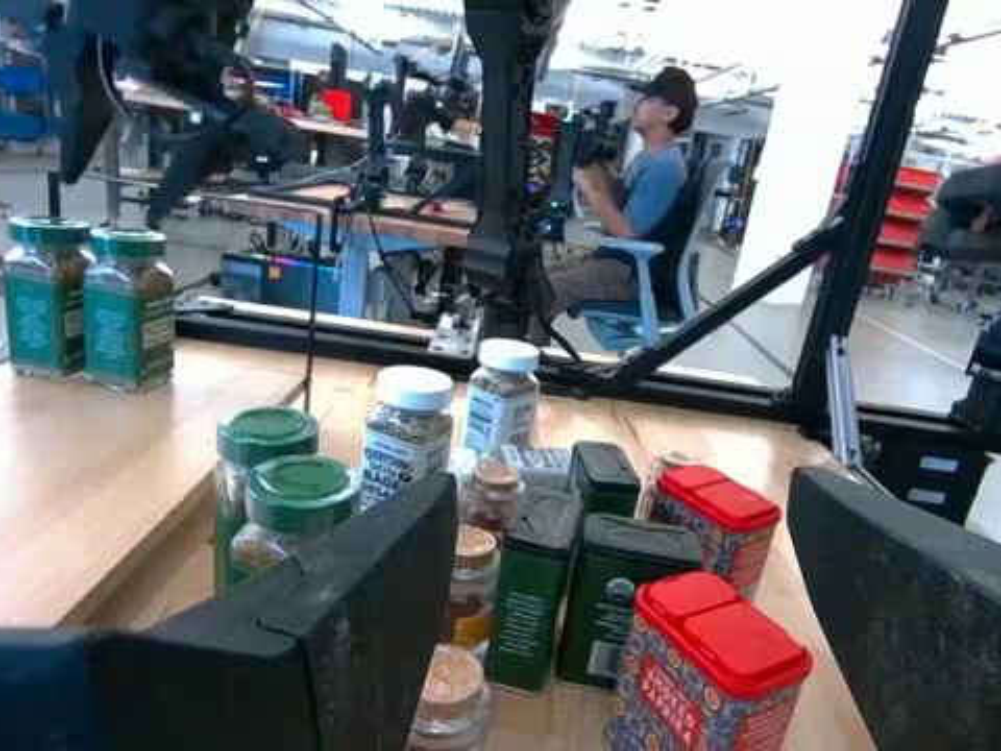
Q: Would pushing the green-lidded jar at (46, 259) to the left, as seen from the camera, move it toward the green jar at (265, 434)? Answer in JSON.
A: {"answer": "no"}
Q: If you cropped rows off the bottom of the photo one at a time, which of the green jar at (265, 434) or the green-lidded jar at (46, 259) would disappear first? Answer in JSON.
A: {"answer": "the green jar"}
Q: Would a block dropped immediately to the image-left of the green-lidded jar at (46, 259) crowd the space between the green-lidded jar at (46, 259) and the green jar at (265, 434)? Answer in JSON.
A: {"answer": "no"}
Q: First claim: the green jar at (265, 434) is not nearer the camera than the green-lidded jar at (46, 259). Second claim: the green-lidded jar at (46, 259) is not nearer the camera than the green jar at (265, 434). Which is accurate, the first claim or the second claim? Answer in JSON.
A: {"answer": "the second claim"}
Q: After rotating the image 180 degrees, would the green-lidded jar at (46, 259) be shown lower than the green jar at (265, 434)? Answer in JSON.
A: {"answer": "yes"}
